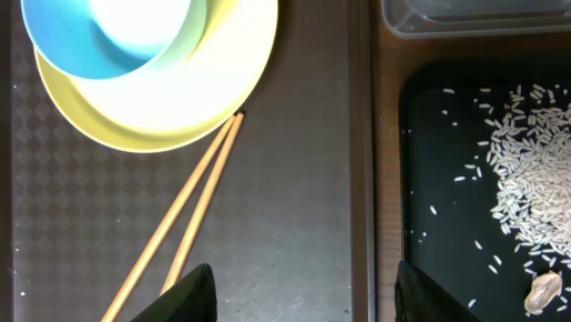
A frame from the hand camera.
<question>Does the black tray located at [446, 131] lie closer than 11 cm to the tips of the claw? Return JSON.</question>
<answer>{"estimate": false}</answer>
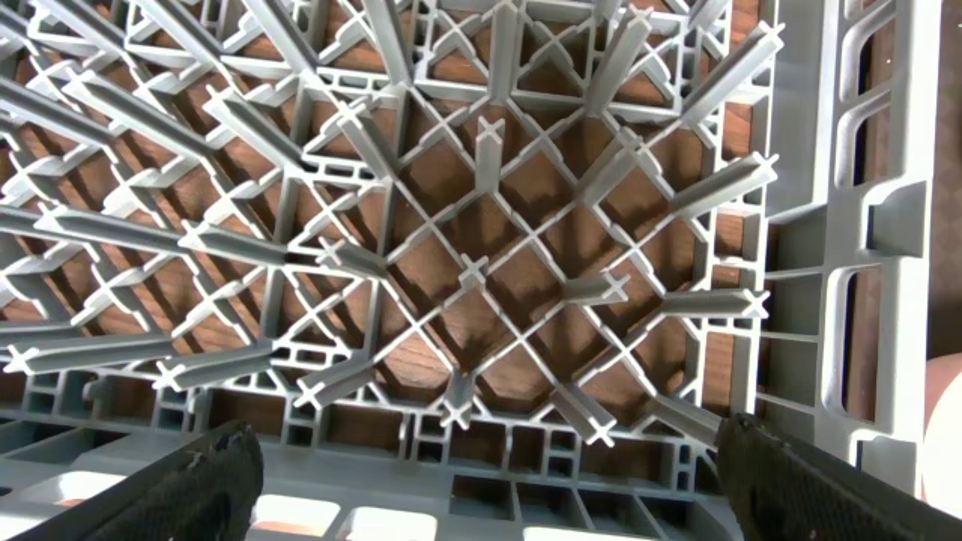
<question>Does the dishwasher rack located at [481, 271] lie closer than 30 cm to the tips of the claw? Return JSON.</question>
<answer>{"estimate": true}</answer>
